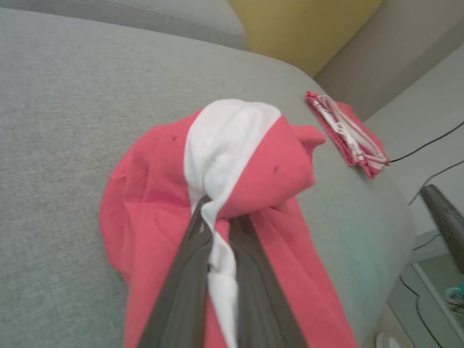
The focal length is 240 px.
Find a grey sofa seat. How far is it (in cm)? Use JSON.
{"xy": [37, 99], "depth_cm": 17.8}
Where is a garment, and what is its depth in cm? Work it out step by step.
Pixel: (355, 140)
Edges: (325, 95), (377, 173)
Apparent span = sqrt((377 - 325)^2 + (173 - 95)^2) = 94 px
Physical span: about 16.2 cm
Distance = focal length * physical span / apparent span = 240 * 16.2 / 94 = 41.4 cm
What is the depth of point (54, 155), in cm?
16.1
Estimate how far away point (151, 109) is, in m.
0.227
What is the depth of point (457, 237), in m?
0.200
